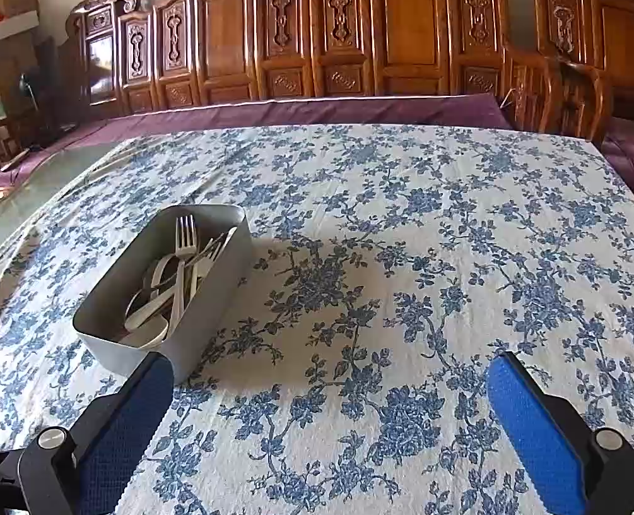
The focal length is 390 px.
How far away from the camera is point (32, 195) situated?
0.717m

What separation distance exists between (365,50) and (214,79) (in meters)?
0.609

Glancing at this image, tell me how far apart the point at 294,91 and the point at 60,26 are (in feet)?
4.720

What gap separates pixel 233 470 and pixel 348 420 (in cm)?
9.4

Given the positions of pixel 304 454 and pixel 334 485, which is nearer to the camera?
pixel 334 485

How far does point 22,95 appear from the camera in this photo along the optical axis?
1.376m

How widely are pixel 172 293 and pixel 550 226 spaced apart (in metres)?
0.448

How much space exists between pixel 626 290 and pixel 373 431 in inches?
12.29

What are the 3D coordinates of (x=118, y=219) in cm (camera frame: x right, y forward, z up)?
(-31.1, 55.2, 5.7)

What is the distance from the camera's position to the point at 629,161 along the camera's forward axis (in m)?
0.694

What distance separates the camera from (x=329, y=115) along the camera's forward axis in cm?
112.3

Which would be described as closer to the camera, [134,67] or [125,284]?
[125,284]

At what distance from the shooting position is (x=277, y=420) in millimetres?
279

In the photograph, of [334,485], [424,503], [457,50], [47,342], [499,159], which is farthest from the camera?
[457,50]

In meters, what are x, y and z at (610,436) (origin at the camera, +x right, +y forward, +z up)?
(0.066, 0.062, -0.041)

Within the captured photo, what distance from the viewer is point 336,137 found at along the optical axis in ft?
2.273

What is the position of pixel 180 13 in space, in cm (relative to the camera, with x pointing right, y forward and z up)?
(-57.7, 130.9, 100.4)

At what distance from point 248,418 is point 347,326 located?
4.77 inches

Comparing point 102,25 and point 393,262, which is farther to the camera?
point 102,25

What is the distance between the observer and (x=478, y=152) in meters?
0.598

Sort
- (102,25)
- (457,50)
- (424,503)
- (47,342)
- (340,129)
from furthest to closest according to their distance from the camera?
(102,25) → (457,50) → (340,129) → (47,342) → (424,503)

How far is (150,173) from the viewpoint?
680 mm

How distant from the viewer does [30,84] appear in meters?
1.333
